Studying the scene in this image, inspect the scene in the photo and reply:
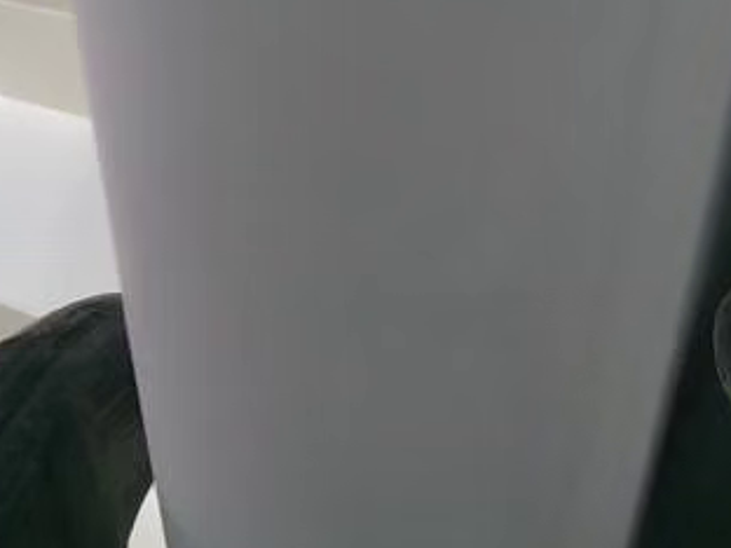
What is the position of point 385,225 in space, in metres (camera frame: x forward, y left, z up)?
(0.055, -0.001, 0.003)

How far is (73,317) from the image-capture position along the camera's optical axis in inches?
3.20

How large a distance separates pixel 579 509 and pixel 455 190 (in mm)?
30

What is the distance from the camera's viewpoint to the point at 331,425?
0.200 feet

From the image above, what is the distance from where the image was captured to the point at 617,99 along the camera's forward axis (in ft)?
0.18

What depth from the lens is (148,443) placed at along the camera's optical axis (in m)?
0.08

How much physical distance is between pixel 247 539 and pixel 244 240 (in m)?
0.02

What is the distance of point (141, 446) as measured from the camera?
82 millimetres

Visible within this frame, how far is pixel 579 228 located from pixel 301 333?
0.02 meters

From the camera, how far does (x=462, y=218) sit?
0.06m

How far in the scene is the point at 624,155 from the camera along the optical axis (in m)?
0.06

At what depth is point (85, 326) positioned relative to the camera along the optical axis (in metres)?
0.08

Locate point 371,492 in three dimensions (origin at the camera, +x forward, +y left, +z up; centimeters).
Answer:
(6.3, 0.0, -1.4)

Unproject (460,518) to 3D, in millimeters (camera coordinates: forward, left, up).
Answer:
(66, -7, -17)

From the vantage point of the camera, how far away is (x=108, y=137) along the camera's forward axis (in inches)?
2.44
